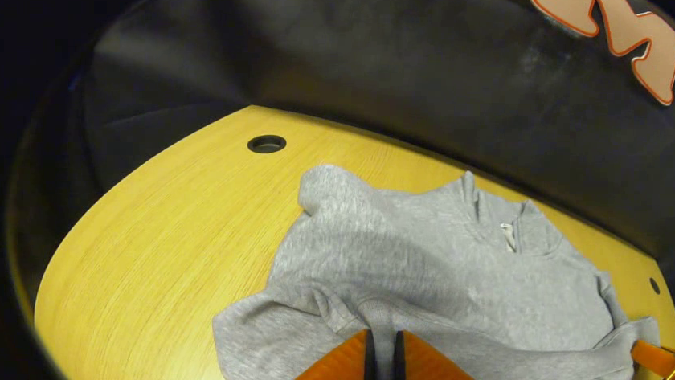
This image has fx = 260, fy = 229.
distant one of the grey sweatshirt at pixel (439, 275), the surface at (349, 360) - the grey sweatshirt at pixel (439, 275)
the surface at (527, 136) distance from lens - 28.9 centimetres
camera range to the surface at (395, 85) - 32.7 centimetres
